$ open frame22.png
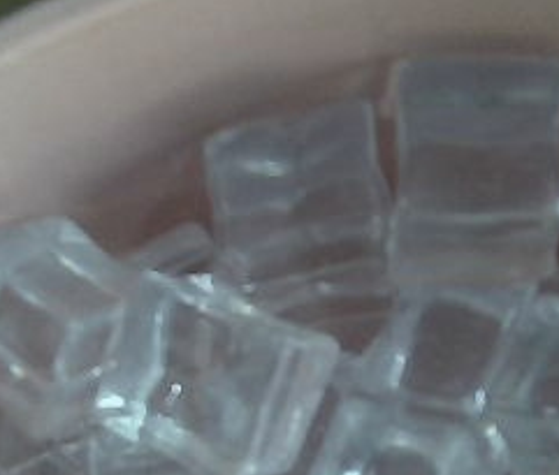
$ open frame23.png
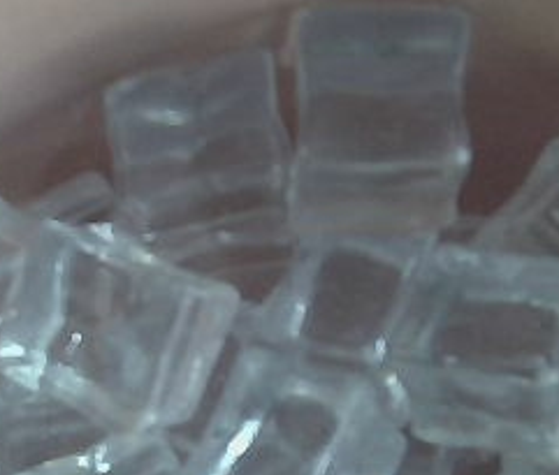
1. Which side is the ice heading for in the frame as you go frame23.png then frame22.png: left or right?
Right.
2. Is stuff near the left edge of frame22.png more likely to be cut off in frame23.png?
Yes.
